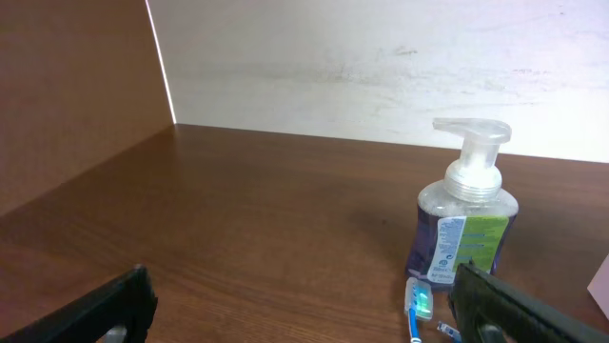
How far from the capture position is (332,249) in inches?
14.23

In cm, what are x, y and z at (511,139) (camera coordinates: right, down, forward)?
(36.9, -5.9, 54.9)

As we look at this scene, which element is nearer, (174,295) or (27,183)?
(174,295)

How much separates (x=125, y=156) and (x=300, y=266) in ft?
1.525

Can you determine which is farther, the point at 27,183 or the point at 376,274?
the point at 27,183

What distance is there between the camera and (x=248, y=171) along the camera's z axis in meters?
0.539

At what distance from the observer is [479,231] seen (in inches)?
10.07

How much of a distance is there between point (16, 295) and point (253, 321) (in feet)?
0.830

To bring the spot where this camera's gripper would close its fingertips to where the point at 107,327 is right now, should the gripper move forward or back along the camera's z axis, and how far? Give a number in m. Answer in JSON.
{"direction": "back", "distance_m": 0.022}

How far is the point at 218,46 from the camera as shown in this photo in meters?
0.645

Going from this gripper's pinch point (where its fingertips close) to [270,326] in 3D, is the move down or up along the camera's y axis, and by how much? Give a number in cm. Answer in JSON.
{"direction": "down", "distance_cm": 10.5}

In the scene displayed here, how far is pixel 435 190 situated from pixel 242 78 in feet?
1.684

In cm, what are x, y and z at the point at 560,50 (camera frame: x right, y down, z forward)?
(39.1, -18.7, 46.7)

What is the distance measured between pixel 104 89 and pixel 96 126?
0.239 ft

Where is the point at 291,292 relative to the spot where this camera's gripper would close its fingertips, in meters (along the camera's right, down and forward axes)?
(-0.013, 0.087, 0.213)

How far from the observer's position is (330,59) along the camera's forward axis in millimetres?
584

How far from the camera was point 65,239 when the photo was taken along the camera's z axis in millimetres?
392

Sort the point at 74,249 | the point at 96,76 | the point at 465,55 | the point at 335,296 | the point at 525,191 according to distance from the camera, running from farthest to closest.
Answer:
the point at 96,76, the point at 465,55, the point at 525,191, the point at 74,249, the point at 335,296

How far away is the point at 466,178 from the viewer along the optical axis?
245mm

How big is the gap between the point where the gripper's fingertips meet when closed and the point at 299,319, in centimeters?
21.1

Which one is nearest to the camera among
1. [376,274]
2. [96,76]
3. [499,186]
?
[499,186]

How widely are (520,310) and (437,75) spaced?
0.545 metres

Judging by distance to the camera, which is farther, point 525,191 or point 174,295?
point 525,191

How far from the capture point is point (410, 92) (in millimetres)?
566

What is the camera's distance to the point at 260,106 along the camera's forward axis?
0.678 meters

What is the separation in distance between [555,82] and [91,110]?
0.797m

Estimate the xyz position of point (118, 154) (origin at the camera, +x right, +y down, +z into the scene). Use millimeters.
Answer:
(-375, -35, 616)
